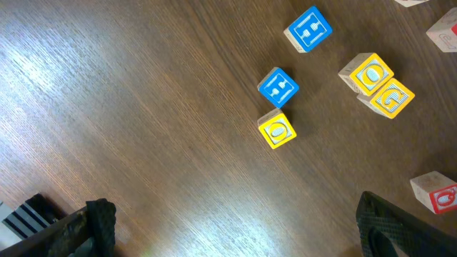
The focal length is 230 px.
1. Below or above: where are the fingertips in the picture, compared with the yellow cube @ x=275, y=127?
In the picture, the fingertips are below the yellow cube @ x=275, y=127.
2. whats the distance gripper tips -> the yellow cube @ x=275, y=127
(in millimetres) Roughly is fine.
My estimate: 162 mm.
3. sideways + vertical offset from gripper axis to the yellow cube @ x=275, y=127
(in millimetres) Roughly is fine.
Go 49 mm to the right and 34 mm down.
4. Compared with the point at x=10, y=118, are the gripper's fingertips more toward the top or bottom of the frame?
The gripper's fingertips are closer to the bottom edge than the point at x=10, y=118.
